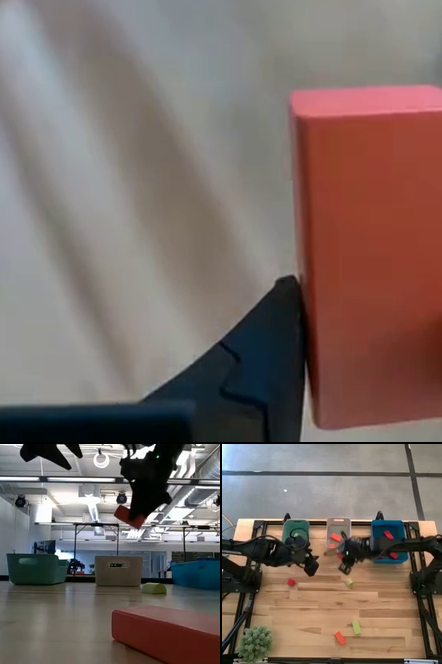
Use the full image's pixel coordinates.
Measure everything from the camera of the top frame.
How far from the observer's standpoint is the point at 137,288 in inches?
10.87

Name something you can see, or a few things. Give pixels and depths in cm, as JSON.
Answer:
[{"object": "orange-red block", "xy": [383, 227], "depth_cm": 7.9}]

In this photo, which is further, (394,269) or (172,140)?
(172,140)

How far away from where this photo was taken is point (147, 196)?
283mm

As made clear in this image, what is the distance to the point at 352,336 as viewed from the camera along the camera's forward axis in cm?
8.6

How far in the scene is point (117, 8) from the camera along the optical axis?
0.304 meters

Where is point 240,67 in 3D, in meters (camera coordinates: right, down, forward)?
(0.012, -0.086, 0.285)

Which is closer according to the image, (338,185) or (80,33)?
(338,185)

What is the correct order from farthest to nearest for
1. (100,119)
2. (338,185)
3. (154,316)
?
1. (100,119)
2. (154,316)
3. (338,185)

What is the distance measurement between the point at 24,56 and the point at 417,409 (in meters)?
0.293

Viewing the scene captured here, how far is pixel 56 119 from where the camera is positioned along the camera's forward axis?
300 millimetres

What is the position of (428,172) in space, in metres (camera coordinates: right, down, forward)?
(0.033, -0.008, 0.075)

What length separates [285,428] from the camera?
0.083 meters

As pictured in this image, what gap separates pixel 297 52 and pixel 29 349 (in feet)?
0.696

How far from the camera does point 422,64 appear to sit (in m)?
0.266

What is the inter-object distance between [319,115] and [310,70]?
21.6 cm

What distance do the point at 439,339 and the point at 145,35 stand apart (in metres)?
0.261

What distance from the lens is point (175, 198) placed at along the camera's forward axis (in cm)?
28.0
